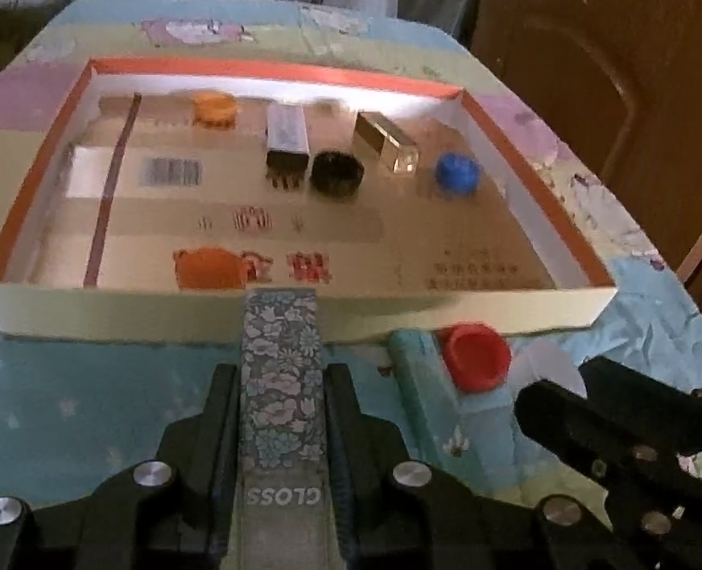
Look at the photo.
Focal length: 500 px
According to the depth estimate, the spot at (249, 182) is twenty-seven centimetres from the camera.
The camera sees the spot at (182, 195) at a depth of twenty-five centimetres.
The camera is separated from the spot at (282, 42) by forty-seven centimetres.
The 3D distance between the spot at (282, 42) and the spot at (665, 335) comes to forty-four centimetres.
